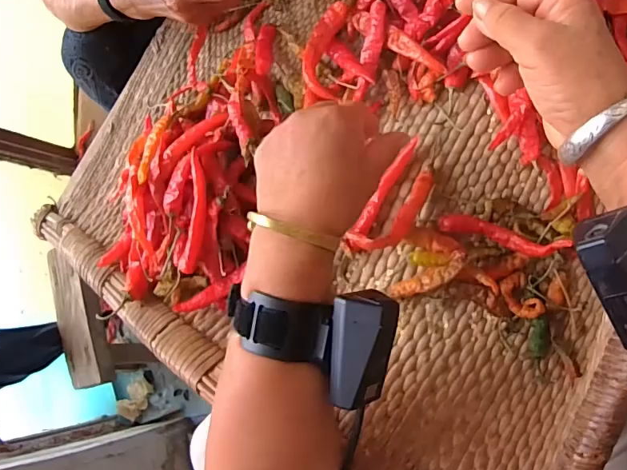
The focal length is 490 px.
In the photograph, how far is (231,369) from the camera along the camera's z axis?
0.292m

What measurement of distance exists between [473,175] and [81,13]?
0.464 metres

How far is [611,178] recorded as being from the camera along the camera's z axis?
0.200m

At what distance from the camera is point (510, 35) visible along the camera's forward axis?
0.682 feet

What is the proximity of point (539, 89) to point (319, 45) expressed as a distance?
0.259 m

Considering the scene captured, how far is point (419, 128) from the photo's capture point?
0.400 metres

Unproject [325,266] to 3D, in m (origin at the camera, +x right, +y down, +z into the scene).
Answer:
(0.007, 0.018, 0.287)

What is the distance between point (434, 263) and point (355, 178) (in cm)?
12.3

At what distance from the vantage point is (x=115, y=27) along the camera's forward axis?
21.04 inches

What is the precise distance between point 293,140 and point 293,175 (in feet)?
0.083

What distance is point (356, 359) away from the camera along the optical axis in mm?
273

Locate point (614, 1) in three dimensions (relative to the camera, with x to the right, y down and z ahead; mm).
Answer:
(241, -195, 318)

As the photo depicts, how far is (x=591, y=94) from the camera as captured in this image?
0.187 m

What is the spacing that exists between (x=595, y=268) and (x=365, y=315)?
0.129 m

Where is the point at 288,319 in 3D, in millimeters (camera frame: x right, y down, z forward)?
(-15, 48, 282)

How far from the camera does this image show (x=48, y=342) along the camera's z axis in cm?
87.5

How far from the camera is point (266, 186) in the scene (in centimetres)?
30.9
